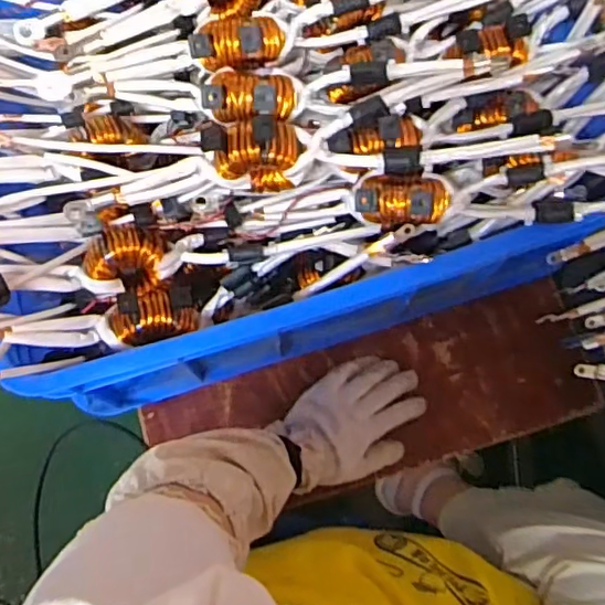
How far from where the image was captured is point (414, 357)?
0.725 metres

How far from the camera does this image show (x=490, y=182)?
0.538 m

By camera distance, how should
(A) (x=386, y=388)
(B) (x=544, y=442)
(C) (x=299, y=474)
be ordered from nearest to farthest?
(C) (x=299, y=474)
(A) (x=386, y=388)
(B) (x=544, y=442)

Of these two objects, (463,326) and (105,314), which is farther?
(463,326)

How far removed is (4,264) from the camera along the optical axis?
0.552m

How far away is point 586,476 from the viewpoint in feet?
3.737

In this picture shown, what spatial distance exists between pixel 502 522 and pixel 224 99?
0.513m

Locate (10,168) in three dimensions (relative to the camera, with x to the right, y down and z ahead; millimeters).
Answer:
(-271, -124, 578)

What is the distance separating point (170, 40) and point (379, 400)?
43.8 cm

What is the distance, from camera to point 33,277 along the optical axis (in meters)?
0.539

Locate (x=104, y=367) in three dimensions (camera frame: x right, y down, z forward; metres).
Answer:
(-0.171, 0.056, 0.537)

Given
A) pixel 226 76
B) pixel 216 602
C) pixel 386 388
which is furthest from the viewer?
pixel 386 388

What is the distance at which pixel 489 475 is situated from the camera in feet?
4.067

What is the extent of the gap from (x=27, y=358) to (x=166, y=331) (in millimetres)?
125

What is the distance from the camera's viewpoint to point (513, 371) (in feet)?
2.372

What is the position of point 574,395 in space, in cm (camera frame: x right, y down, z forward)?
(31.3, 10.7, 71.6)

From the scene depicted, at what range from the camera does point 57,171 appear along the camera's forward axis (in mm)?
588

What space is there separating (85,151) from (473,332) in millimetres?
468

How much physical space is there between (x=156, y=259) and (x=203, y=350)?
0.316ft

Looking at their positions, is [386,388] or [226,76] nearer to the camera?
[226,76]

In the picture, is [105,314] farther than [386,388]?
No

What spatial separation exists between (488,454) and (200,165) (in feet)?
3.038

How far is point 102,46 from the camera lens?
2.029 feet
